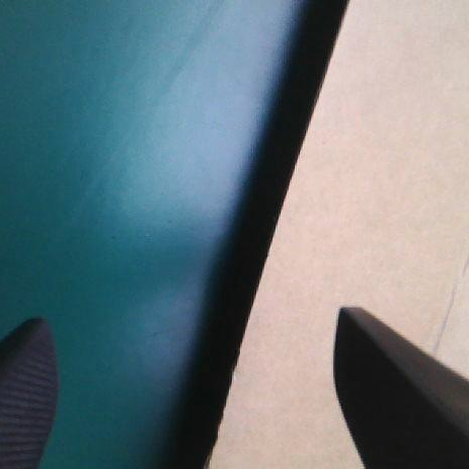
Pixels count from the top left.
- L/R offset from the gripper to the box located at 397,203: Right: 0.09 m.
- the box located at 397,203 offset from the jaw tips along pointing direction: 0.10 m.
